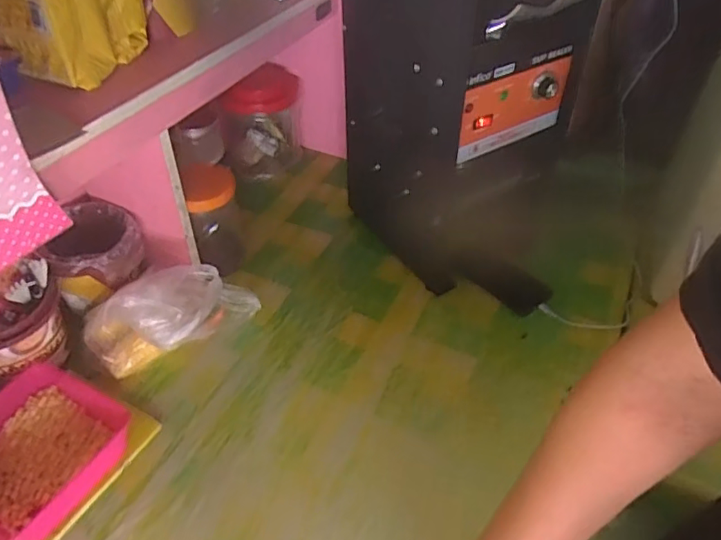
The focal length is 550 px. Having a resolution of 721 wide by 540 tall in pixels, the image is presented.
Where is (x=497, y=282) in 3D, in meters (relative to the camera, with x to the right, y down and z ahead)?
(0.214, 0.019, 0.852)

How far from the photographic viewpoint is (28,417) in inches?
25.99

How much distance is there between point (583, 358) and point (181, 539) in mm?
526

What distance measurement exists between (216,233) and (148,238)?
4.01 inches

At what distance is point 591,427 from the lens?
0.356m

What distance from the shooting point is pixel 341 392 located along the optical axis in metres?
0.714

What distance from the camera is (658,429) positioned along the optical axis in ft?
1.122

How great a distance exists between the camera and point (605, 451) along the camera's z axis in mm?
352

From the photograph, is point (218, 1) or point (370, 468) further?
point (218, 1)

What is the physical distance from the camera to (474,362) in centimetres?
73.3

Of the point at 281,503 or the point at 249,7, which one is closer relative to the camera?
the point at 281,503

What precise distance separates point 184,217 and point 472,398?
450 millimetres

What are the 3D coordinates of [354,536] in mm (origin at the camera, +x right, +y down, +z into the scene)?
(-5, 279, 594)

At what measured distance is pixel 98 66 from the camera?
22.98 inches

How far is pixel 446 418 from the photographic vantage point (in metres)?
0.687

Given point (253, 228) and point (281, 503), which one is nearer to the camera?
point (281, 503)

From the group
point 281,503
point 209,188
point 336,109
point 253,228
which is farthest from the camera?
point 336,109

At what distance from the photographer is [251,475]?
2.038 ft

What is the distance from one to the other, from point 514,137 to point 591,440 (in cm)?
46.3

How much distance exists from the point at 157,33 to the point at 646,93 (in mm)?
871

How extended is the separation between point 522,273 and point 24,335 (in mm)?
683

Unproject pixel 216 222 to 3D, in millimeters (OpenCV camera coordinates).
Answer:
(-217, -72, 821)

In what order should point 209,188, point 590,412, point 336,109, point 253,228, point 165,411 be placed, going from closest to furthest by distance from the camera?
point 590,412 → point 165,411 → point 209,188 → point 253,228 → point 336,109
